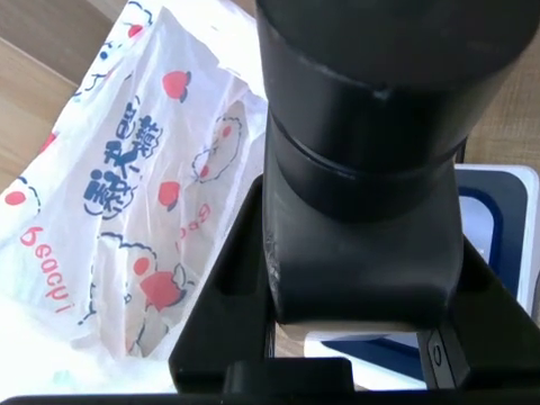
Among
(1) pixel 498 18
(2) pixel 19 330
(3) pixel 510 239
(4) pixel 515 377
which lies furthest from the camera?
(2) pixel 19 330

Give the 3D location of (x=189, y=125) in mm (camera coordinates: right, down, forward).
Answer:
(-76, -74, 361)

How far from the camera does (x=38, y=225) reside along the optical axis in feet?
0.964

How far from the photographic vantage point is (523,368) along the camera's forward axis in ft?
0.211

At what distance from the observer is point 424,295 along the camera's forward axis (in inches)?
2.60

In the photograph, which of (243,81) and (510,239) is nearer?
(510,239)

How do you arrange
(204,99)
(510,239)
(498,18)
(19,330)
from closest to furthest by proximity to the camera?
(498,18), (510,239), (19,330), (204,99)

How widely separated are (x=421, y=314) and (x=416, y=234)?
0.052 ft

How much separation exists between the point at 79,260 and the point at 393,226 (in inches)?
12.74

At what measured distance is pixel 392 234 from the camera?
0.068 m

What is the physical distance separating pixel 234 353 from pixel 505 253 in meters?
0.132

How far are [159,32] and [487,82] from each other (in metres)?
0.336

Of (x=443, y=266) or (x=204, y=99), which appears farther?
(x=204, y=99)

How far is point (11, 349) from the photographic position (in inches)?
11.17

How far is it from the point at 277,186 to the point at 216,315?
3.1 cm

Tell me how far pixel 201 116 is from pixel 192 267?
0.145 metres

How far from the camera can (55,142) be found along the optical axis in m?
0.298

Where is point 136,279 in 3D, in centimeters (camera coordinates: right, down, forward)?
(-12.1, 7.1, 35.0)

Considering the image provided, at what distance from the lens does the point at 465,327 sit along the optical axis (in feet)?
0.236

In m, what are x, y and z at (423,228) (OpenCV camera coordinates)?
(0.029, 0.005, 0.067)

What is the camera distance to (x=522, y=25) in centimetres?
4.2

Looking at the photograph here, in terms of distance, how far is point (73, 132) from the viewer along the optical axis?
0.999 ft

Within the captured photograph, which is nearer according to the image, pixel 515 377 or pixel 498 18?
pixel 498 18
